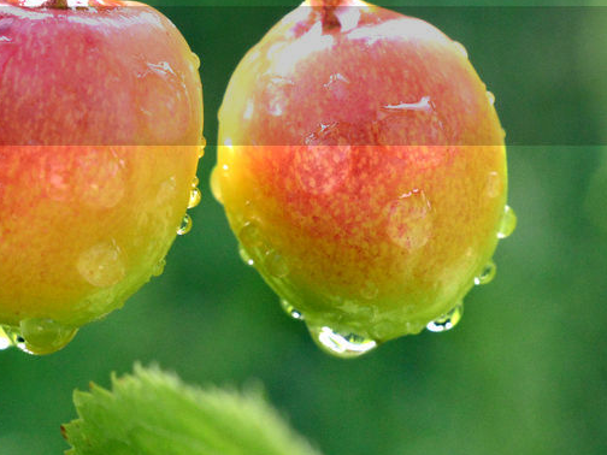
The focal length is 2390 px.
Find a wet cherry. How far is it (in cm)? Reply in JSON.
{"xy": [363, 170], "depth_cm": 13.7}
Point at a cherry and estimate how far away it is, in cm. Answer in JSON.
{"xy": [43, 159], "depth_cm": 13.2}
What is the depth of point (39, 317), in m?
0.14
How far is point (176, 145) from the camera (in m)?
0.13
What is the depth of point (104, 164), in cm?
13.1
